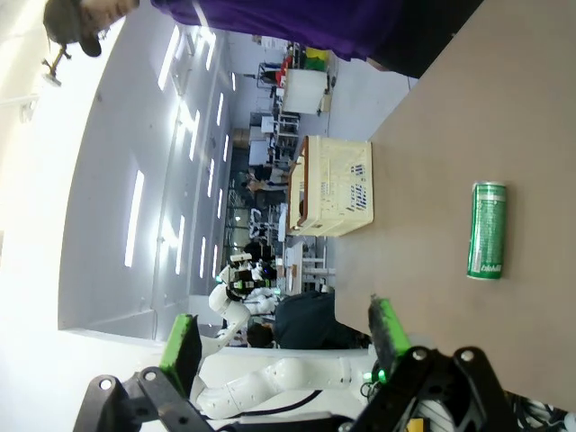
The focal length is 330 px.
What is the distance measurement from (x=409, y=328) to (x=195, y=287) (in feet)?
15.770

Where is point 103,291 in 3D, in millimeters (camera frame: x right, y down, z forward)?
(-1584, 593, 2407)

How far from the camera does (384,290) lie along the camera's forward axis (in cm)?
79.6

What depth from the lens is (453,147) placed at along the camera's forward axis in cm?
52.9

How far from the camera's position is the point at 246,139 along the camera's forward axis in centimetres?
507.2

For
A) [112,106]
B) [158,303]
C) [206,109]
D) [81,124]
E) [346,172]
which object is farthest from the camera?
[206,109]

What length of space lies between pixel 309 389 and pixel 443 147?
0.818 meters

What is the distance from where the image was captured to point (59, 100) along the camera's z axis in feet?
6.309

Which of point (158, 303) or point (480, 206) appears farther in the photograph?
point (158, 303)

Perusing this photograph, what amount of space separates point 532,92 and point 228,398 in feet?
3.473

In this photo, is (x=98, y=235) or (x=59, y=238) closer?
(x=59, y=238)

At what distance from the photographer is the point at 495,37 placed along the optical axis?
379 millimetres

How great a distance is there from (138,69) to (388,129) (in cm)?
286.0

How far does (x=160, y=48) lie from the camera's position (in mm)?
3137

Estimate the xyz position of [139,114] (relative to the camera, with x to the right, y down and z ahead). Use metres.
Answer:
(-1.500, -1.088, 2.911)

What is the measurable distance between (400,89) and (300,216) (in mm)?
1781

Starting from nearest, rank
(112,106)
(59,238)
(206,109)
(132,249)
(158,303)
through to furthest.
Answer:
(59,238) < (112,106) < (132,249) < (158,303) < (206,109)

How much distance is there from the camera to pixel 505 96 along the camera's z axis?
379mm

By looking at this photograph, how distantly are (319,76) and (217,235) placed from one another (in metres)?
2.913

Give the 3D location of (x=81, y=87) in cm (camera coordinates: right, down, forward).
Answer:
(-160.0, -104.0, 198.3)

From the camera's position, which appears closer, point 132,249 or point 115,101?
point 115,101

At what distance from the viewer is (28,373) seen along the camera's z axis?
5.109 feet

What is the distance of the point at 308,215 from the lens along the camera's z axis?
0.889 m
